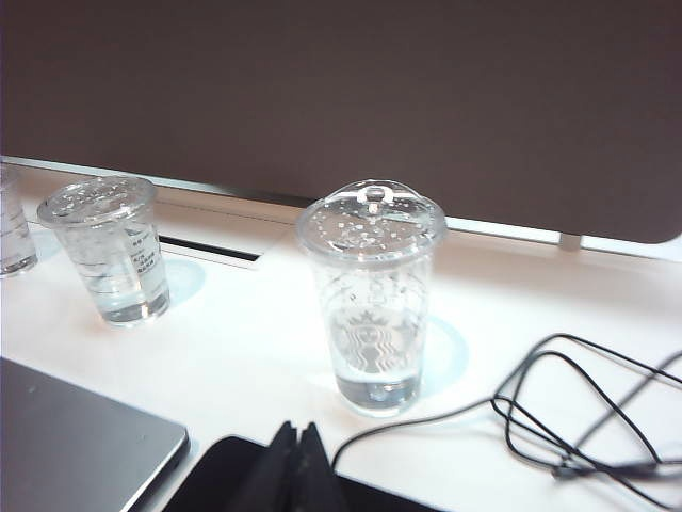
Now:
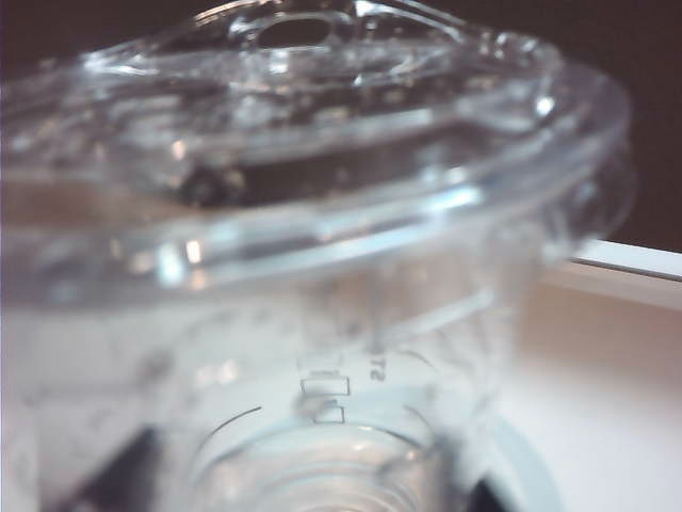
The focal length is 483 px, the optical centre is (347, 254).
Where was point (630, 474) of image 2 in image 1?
[486, 315]
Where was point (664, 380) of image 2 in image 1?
[508, 284]
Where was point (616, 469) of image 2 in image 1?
[481, 314]
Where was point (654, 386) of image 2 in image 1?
[504, 287]
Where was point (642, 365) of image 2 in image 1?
[500, 279]
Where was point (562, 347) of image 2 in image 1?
[467, 274]
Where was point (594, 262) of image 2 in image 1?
[490, 235]
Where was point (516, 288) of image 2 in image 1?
[449, 249]
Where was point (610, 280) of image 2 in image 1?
[496, 243]
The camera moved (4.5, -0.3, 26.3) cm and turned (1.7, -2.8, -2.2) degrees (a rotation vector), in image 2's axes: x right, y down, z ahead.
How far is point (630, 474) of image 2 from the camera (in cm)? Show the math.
Same point in image 1: (486, 315)
Lens distortion: small
Without the rotation = (486, 315) rotated by (-1.7, 2.8, 2.2) degrees = (510, 337)
Disparity in y = 337 - 474 = -137 px
Pixels from centre = 337 - 254 = 83 px
Depth = (focal length * move down - pixels from centre * move ahead) / disparity = (483 * (-0.3) - 83 * 26.3) / (-137) = (-144.9 - 2182.9) / (-137) = -2327.8 / (-137) = 17.0 cm
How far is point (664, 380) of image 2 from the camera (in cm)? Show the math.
Same point in image 1: (508, 284)
Lens distortion: small
Without the rotation = (508, 284) rotated by (-1.7, 2.8, 2.2) degrees = (534, 306)
Disparity in x = 534 - 664 = -130 px
Pixels from centre = 534 - 347 = 187 px
Depth = (focal length * move right - pixels from centre * move ahead) / disparity = (483 * 4.5 - 187 * 26.3) / (-130) = (2173.5 - 4918.1) / (-130) = -2744.6 / (-130) = 21.1 cm
